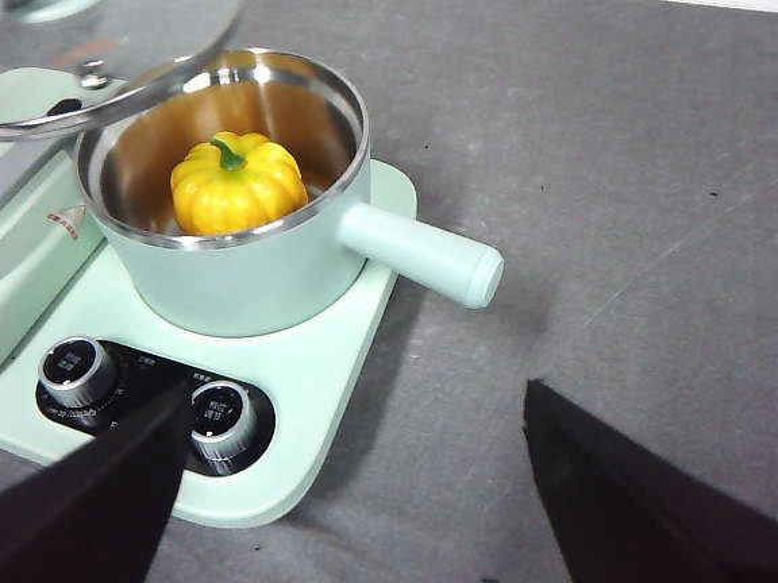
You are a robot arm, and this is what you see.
Query: Seen from the wrist camera, should the robot steer its gripper left or right to approach the lid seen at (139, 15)?
Result: left
Query: Is the gripper's right side, from the camera's view, the side facing the knob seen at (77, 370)?
Result: no
Query: To crop the lid out of the photo while keeping the knob, which edge should you trim from: bottom or top?
Result: top
Query: If the items were listed from top to bottom as they appear in the image, would the knob come before the lid?
Result: no
